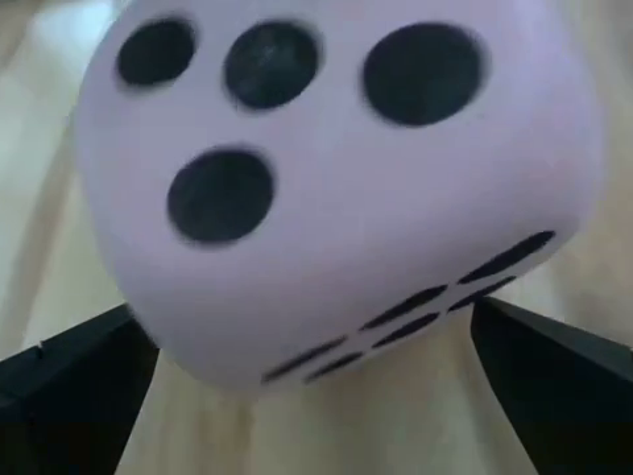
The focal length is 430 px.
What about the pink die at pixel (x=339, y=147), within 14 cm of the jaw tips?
Yes.
